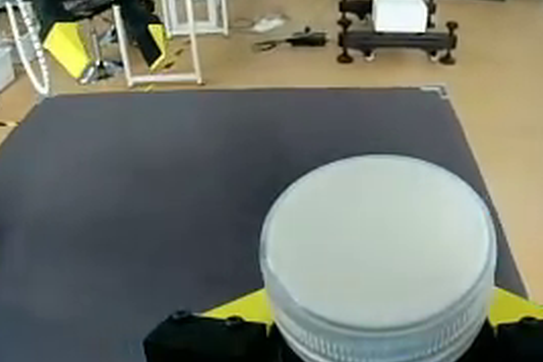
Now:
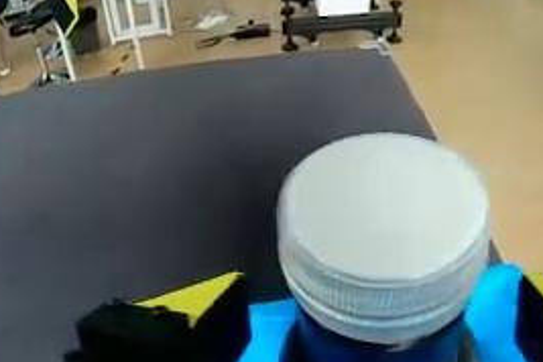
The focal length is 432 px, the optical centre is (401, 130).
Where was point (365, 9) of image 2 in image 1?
[421, 27]
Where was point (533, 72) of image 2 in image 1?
out of view
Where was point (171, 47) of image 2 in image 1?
[227, 47]
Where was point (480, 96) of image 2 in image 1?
[527, 126]
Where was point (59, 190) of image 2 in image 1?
[127, 203]
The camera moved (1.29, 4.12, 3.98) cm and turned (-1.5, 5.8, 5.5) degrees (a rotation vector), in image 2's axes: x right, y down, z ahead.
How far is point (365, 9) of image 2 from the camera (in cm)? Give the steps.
Match in image 1: (421, 27)
Lens distortion: small
With the camera's turn undone = (421, 27) rotated by (1.5, -5.8, -5.5) degrees = (367, 15)
Disparity in y = 15 − 9 = 6 px, too small to triangulate
Estimated depth ≈ 235.9 cm
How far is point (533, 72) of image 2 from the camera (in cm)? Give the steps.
Match in image 1: out of view, so can't triangulate
Estimated depth ≈ 229.0 cm
